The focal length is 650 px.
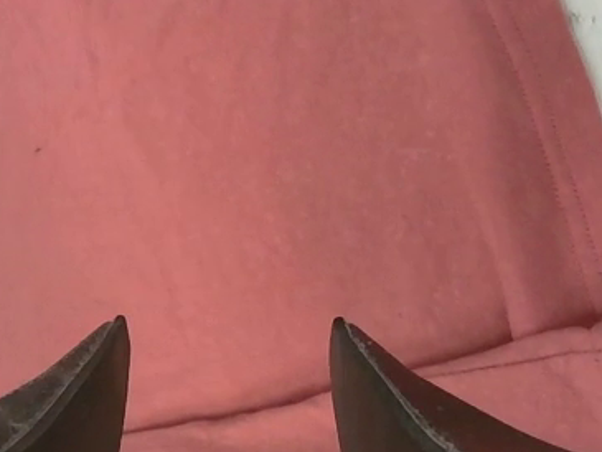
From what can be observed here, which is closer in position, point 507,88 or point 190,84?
point 507,88

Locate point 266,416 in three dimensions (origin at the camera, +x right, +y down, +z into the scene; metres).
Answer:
(-0.016, 0.086, 0.289)

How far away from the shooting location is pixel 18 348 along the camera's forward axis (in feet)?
1.203

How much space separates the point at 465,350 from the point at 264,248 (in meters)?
0.094

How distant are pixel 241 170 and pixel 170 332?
0.089 m

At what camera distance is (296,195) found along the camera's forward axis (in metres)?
0.276

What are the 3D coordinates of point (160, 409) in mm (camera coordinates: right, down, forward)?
(-71, 93, 319)

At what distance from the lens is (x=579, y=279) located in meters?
0.228

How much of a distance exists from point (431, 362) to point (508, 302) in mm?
38

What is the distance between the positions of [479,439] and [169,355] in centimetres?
25.0

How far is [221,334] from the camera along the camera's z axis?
0.298 metres

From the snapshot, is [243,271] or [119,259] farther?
[119,259]

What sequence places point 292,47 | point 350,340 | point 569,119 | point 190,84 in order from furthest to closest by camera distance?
point 190,84 → point 292,47 → point 569,119 → point 350,340

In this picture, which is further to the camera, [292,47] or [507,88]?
[292,47]

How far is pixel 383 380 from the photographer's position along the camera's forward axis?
0.107 metres

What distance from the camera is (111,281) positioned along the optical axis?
0.329 m

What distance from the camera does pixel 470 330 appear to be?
0.809 feet

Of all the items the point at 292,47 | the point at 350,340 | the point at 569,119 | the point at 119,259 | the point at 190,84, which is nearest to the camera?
the point at 350,340

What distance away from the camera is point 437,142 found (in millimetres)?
248

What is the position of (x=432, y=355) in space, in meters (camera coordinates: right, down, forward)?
(0.050, 0.050, 0.253)

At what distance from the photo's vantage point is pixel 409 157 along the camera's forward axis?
253 mm

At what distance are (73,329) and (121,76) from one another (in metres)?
0.139

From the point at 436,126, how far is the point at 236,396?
0.150m
